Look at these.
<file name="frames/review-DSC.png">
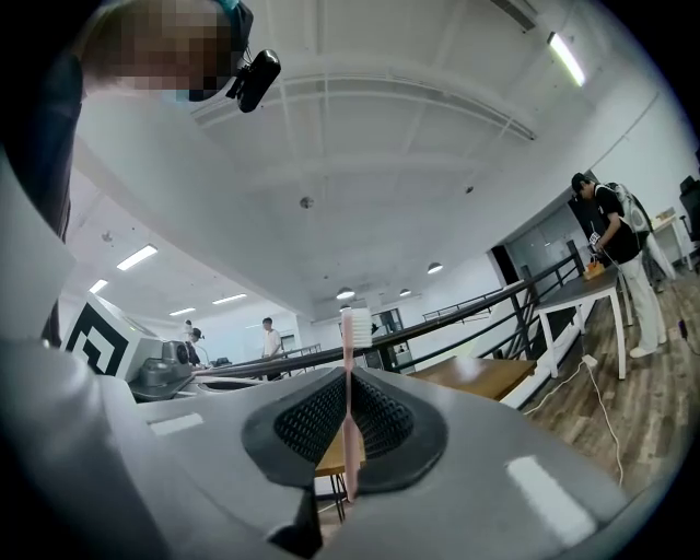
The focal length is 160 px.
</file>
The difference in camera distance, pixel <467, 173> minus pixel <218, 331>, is -1.99 meters.
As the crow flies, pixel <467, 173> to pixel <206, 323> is 9.11 meters.
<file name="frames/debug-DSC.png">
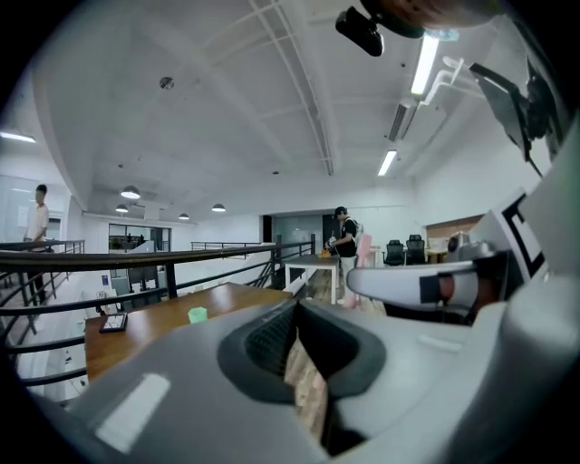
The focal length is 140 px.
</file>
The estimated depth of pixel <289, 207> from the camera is 5.08 meters.
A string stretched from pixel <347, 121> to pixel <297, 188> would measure 2.90 meters.
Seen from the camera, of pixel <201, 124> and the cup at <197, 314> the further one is pixel <201, 124>.
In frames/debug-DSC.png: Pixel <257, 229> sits 5.41 meters from the camera.
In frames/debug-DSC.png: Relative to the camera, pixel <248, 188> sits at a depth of 5.45 meters.
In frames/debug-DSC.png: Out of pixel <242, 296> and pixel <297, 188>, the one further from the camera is pixel <297, 188>.
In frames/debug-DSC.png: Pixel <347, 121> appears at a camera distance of 2.29 meters.
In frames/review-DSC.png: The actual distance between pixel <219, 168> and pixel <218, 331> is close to 5.47 meters.
